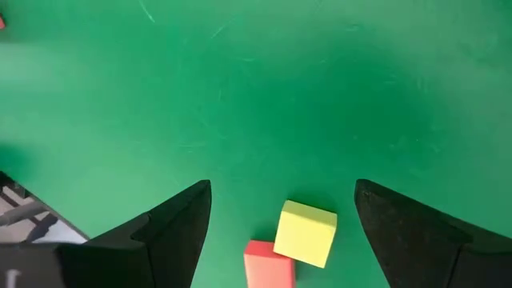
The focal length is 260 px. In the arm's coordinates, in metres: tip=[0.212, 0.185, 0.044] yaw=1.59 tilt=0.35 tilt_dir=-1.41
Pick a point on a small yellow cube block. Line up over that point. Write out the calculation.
Small yellow cube block: pixel (305, 232)
Going straight down, the gripper lands at: (302, 148)
Error right in the picture ≈ 0.008 m
Error up in the picture ≈ -0.044 m
Picture right, in the arm's axes = (cos(yaw), sin(yaw)) = (cos(1.59), sin(1.59)) = (-0.019, 1.000)
Picture up, in the arm's axes = (-sin(yaw), cos(yaw)) = (-1.000, -0.019)
Move = error right × picture right + error up × picture up = 0.008 × (-0.019, 1.000) + (-0.044) × (-1.000, -0.019) = (0.044, 0.009) m
New position = tip + move = (0.212, 0.185) + (0.044, 0.009) = (0.256, 0.194) m
Distance to move = √(0.044² + 0.009²) = 0.045 m
Lined up to begin with (within 0.02 m)? 0.045 ≥ 0.02, so no
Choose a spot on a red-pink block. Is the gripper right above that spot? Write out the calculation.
Red-pink block: pixel (269, 262)
Going straight down, the gripper lands at: (302, 148)
Error right in the picture ≈ -0.011 m
Error up in the picture ≈ -0.074 m
Picture right, in the arm's axes = (cos(yaw), sin(yaw)) = (cos(1.59), sin(1.59)) = (-0.019, 1.000)
Picture up, in the arm's axes = (-sin(yaw), cos(yaw)) = (-1.000, -0.019)
Move = error right × picture right + error up × picture up = -0.011 × (-0.019, 1.000) + (-0.074) × (-1.000, -0.019) = (0.074, -0.010) m
New position = tip + move = (0.212, 0.185) + (0.074, -0.010) = (0.286, 0.175) m
Distance to move = √(0.074² + (-0.010)²) = 0.075 m
Lined up (within 0.02 m)? 0.075 ≥ 0.02, so no
